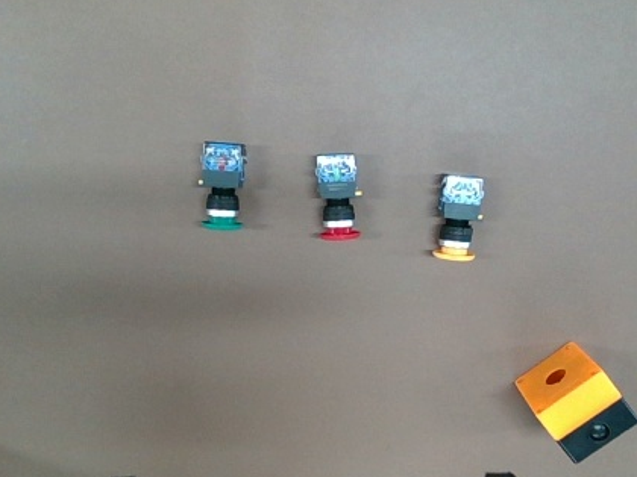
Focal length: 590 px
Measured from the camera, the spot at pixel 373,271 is 561 mm away.
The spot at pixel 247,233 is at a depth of 561 mm.
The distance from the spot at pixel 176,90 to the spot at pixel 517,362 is 416 mm.
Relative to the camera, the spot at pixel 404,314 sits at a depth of 567 mm.
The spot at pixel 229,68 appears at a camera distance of 532 mm.
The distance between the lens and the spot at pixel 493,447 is 591 mm.
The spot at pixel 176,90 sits 539 mm from the camera.
